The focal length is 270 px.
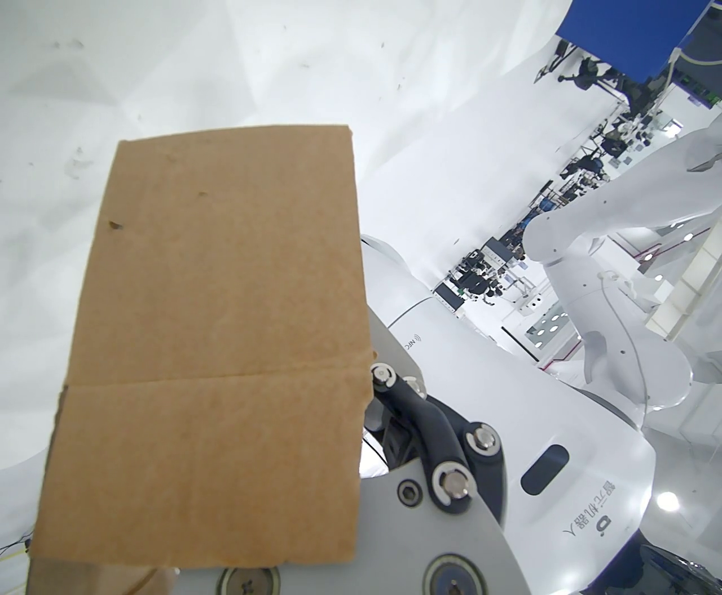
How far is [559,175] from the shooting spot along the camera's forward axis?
529.7cm

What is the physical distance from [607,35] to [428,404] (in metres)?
1.215

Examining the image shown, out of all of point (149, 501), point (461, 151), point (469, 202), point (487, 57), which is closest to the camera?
point (149, 501)

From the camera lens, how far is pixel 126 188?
0.076 metres

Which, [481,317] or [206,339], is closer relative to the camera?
[206,339]

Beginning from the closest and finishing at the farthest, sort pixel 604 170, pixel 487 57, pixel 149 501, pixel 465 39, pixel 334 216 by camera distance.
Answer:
pixel 149 501 → pixel 334 216 → pixel 465 39 → pixel 487 57 → pixel 604 170

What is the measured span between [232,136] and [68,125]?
13.2cm

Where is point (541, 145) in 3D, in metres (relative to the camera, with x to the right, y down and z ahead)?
(2.746, -2.305, 3.728)

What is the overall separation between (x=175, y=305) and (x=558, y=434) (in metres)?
0.422

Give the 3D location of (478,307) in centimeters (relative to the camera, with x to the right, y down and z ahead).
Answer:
(260.6, 6.5, 549.0)

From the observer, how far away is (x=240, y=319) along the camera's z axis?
66mm

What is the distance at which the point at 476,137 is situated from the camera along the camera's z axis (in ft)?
7.321

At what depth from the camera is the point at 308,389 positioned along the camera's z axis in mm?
61

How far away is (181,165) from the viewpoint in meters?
0.079

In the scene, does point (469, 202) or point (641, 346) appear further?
point (469, 202)

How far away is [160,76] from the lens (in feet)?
0.472

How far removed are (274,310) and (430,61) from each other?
13.75 inches

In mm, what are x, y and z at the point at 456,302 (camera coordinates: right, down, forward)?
(2143, -39, 5505)

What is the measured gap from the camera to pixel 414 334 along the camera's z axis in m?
0.414

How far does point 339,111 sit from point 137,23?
0.548ft

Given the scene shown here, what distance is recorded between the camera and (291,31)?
171 mm

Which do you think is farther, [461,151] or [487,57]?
[461,151]

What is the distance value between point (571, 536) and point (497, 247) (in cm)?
622.4
